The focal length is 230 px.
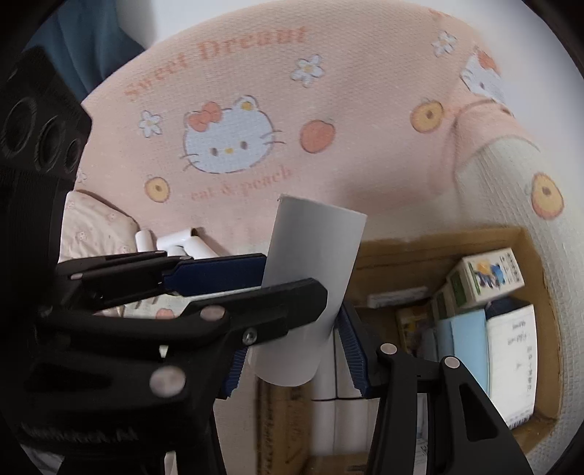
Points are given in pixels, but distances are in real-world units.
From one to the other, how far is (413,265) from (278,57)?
35.3cm

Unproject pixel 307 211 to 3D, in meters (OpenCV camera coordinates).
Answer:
(0.006, -0.016, 0.101)

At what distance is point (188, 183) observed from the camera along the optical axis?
421mm

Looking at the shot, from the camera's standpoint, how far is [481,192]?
0.726ft

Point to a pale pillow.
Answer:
(95,227)

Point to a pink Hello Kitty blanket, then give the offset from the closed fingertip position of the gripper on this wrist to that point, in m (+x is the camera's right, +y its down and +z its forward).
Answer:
(256,110), offset (-0.065, -0.270, 0.202)

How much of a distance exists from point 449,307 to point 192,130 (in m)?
0.501

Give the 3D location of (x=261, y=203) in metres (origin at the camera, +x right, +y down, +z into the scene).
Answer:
(-0.070, -0.094, 0.484)

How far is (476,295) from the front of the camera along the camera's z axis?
0.526 ft

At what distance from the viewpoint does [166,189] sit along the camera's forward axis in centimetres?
39.5

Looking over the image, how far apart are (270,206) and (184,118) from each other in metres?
0.265

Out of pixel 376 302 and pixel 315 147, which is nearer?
pixel 376 302

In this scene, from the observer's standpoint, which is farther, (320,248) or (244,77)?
(244,77)

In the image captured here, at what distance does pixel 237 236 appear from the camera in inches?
18.79

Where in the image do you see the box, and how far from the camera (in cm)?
(402, 252), 19.7 cm

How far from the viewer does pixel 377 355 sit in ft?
0.250

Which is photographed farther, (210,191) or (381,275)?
(210,191)

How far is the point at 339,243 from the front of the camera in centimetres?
10.1

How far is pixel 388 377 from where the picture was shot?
66mm

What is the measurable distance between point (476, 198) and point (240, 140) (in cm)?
40.2
